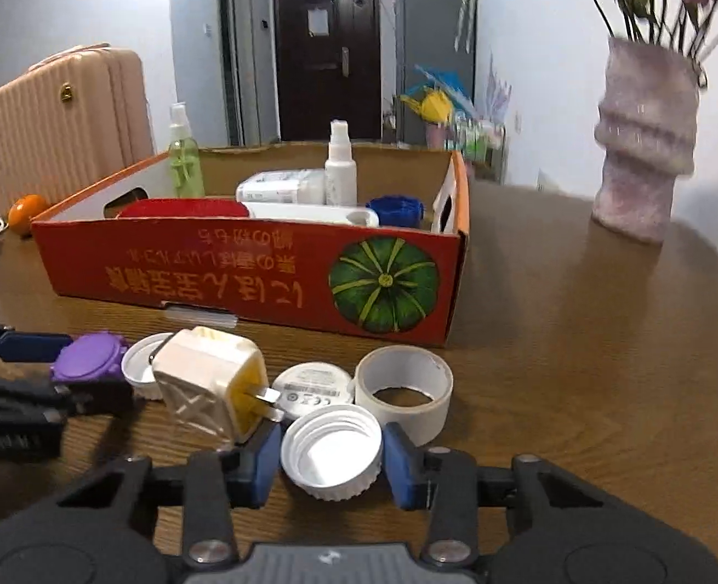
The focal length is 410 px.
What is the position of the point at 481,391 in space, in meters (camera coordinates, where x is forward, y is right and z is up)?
(0.204, 0.065, -0.051)

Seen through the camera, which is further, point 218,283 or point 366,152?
point 366,152

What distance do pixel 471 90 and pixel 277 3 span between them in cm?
279.9

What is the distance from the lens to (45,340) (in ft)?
0.61

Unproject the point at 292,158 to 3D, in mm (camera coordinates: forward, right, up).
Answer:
(419, -69, 145)

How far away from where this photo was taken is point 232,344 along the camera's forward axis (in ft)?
0.56

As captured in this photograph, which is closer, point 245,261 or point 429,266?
point 429,266

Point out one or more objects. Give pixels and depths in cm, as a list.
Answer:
- flat round white disc (314, 384): 19.1 cm
- blue cap (395, 211): 37.5 cm
- white screw cap (331, 455): 14.3 cm

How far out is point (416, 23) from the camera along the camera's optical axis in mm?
2423

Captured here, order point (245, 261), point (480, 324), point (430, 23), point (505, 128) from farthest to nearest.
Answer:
point (430, 23) → point (505, 128) → point (480, 324) → point (245, 261)

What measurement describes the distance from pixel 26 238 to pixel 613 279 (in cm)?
70.4

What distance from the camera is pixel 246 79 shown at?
3.59 metres

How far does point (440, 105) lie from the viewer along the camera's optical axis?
93.21 inches

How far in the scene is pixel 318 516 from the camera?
0.14 meters

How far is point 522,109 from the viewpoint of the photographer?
155.5 centimetres

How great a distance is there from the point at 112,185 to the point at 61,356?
0.725 ft

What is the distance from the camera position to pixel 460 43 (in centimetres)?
245.6

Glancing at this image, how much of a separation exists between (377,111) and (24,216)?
4486 mm
